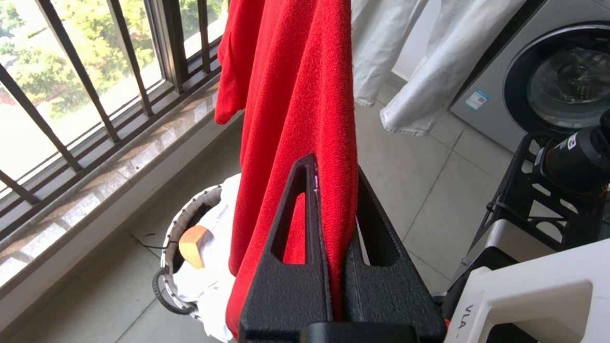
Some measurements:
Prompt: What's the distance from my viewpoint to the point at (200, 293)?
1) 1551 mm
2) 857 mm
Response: 2

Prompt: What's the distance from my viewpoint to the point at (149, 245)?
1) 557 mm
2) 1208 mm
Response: 2

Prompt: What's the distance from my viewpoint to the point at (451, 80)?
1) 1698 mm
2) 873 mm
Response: 2

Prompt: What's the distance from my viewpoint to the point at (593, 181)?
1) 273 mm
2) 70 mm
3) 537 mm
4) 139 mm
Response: 3

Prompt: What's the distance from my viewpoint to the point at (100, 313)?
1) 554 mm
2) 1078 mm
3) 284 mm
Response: 2

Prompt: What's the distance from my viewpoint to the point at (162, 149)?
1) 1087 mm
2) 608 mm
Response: 1

